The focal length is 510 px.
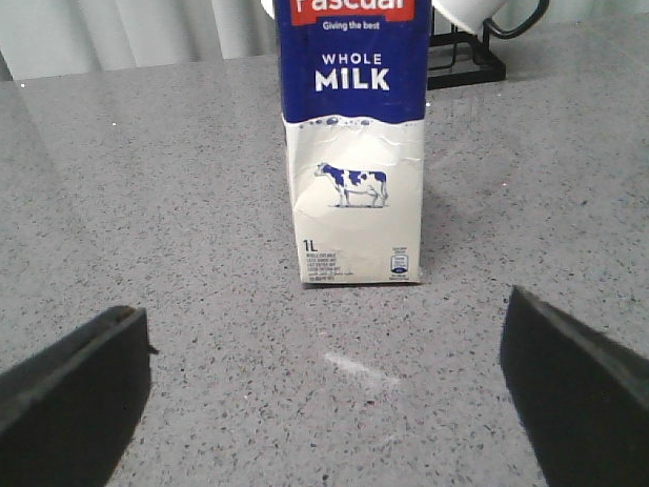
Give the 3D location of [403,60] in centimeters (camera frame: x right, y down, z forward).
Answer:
(3.6, -8.4, 23.3)

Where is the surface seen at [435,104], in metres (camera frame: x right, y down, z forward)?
(0.114, -0.142, 0.522)

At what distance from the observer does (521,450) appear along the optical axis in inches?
9.28

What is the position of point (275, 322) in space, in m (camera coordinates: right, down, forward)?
(-0.029, 0.047, 0.310)

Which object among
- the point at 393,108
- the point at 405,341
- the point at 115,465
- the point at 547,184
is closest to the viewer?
the point at 115,465

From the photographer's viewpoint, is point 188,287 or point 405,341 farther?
point 188,287

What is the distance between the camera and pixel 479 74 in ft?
1.798

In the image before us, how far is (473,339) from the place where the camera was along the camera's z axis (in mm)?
286

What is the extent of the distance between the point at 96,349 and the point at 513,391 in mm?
74

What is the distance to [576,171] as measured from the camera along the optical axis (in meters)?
0.401

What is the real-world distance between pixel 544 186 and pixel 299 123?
0.737 ft

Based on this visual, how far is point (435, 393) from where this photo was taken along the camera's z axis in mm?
262

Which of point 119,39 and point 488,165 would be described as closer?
point 488,165

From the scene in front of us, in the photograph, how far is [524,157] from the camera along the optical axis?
1.397 ft

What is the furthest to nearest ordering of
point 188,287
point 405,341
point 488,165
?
1. point 488,165
2. point 188,287
3. point 405,341

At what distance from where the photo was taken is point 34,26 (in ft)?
2.157

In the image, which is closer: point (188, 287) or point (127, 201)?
point (188, 287)

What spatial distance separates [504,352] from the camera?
0.105 m

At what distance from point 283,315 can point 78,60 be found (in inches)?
22.37

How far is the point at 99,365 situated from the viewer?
77mm

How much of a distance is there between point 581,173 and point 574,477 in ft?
1.207

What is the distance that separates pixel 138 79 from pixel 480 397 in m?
0.591

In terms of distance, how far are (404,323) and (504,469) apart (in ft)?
0.302
